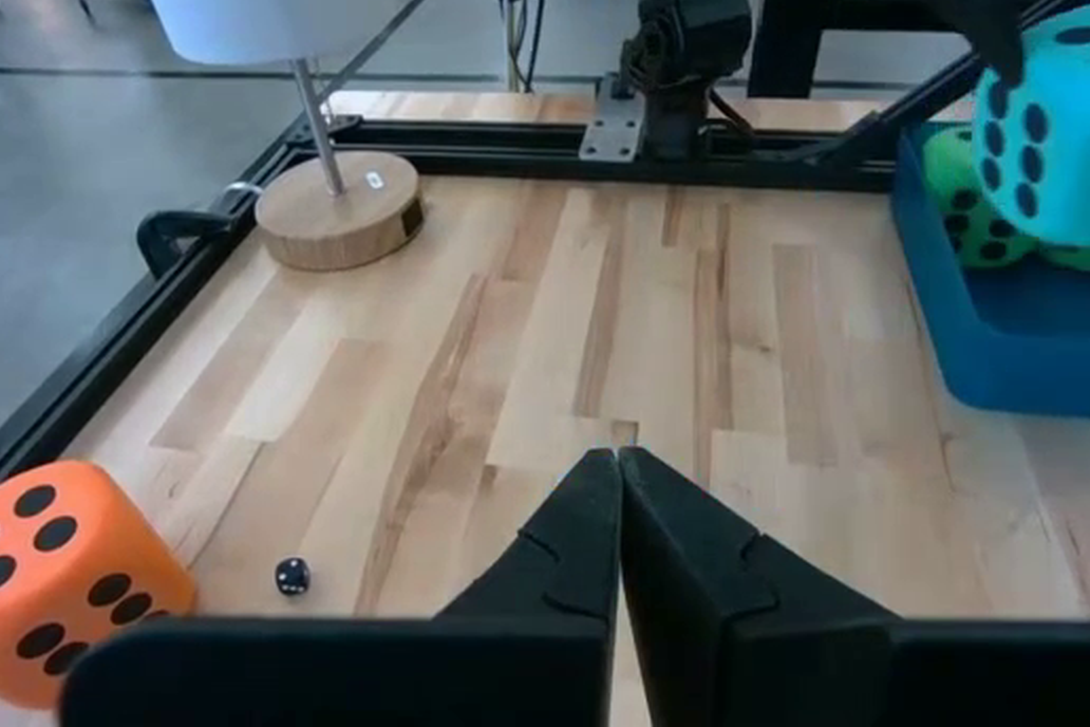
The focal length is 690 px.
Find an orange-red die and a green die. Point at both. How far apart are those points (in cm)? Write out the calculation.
Orange-red die: at (49, 567), depth ~ 28.4 cm
Green die: at (987, 241), depth ~ 48.3 cm
Gap in the image plane ~ 54.6 cm
Depth gap = 48.3 - 28.4 = 19.9 cm
Straight-line distance = sqrt(gap in the image plane**2 + depth gap**2) = sqrt(54.6**2 + 19.9**2) = 58.1 cm
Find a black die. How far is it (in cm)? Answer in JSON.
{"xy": [292, 571], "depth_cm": 35.1}
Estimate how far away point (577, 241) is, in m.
0.564
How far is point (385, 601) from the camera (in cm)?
34.9
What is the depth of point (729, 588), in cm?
6.3
